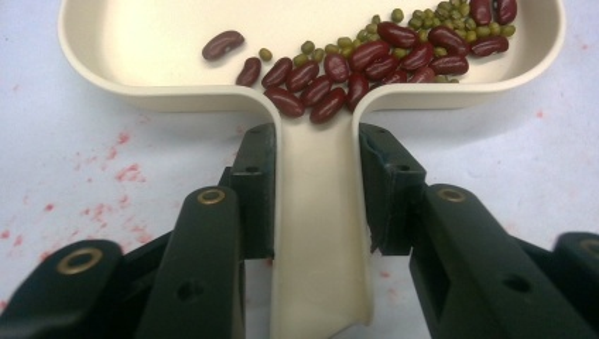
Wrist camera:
With the surface at (267,213) as zero, what's the depth of the surface at (136,69)? Use a full sentence.
How much farther the surface at (136,69) is than the surface at (267,213) from the camera: 4.0 centimetres.

What's the camera's distance to the surface at (581,189)? Use a full sentence.
Looking through the camera, the surface at (581,189) is about 11.2 centimetres away.

I'd like to know the distance between the surface at (554,110) and the surface at (490,117). Use a full sentence.
Going straight from the surface at (554,110) to the surface at (490,117) covers 2.6 centimetres.

Which has the larger distance to the camera, the surface at (490,117) or the surface at (243,221)? Use a full sentence.
When the surface at (490,117) and the surface at (243,221) are compared by camera distance, the farther is the surface at (490,117).

Please report the distance between the lens and the surface at (2,238). Use a full sentence.
The distance from the camera to the surface at (2,238) is 11.0 centimetres.

Is the surface at (554,110) more than 8 centimetres from where the picture was taken? Reply YES or NO.
YES

